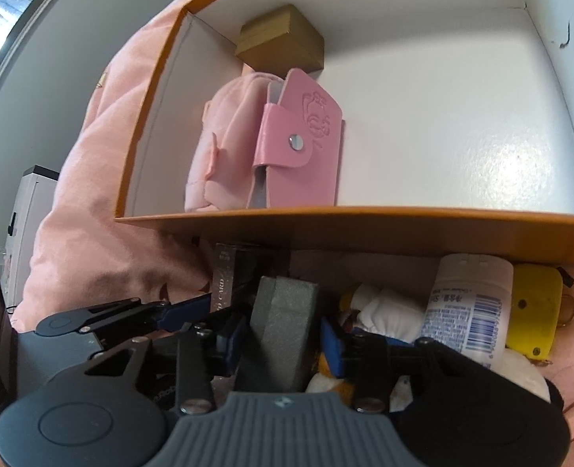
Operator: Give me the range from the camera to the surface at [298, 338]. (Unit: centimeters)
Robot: 12.4 centimeters
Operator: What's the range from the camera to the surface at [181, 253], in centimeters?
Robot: 23.7 centimeters
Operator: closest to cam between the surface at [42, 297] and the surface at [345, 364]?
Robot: the surface at [345, 364]
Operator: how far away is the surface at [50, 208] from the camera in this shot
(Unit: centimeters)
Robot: 55.6 centimeters
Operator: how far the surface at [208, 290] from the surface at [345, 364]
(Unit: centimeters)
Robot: 18.5 centimeters
